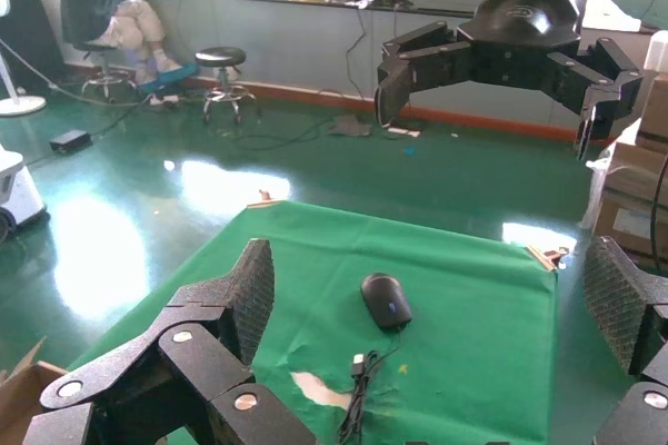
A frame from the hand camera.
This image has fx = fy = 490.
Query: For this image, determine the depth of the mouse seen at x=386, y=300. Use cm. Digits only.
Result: 71.0
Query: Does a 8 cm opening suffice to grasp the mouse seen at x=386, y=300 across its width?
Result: Yes
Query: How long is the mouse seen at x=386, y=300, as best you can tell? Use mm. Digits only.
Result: 93
